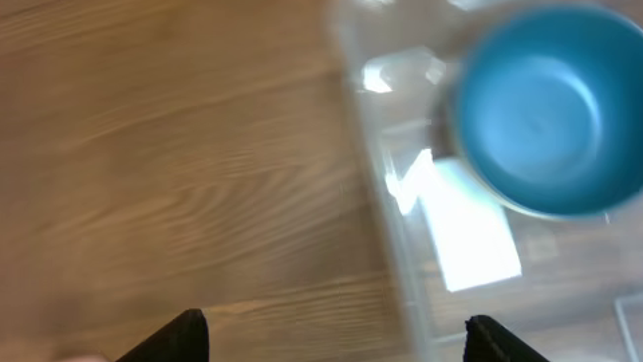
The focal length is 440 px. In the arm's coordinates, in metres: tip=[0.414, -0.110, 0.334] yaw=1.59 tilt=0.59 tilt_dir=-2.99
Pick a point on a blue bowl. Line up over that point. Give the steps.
Blue bowl: pixel (567, 110)
Where the gripper would land: (370, 255)
Gap right in the image ≈ 0.183 m
Gap up in the image ≈ 0.135 m
Image right, in the arm's axes = (cos(yaw), sin(yaw)) = (cos(1.59), sin(1.59)) = (-0.019, 1.000)
Image up, in the arm's axes = (-sin(yaw), cos(yaw)) = (-1.000, -0.019)
Move = gap right · image right + gap up · image up = 0.183 · (-0.019, 1.000) + 0.135 · (-1.000, -0.019) = (-0.138, 0.180) m
Goal = tip + move = (0.414, -0.110) + (-0.138, 0.180) = (0.276, 0.070) m
Length of the move = √((-0.138)² + 0.180²) = 0.227 m
Lined up before the move (within 0.02 m)? 0.227 ≥ 0.02, so no
